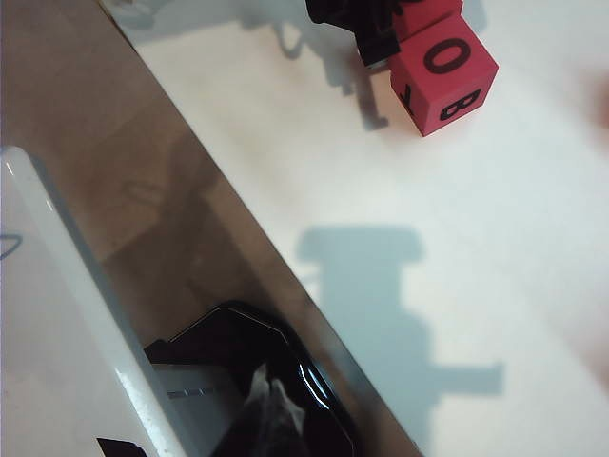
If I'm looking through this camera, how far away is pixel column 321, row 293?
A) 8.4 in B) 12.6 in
B) 12.6 in
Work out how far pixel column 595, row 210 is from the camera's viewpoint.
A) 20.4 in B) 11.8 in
B) 11.8 in
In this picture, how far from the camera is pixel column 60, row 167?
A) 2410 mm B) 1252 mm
B) 1252 mm
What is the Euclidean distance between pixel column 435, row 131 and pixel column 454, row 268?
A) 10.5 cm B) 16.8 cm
A) 10.5 cm
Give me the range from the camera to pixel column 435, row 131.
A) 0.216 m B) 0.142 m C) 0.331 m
C) 0.331 m
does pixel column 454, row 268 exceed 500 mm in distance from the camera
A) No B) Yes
A) No
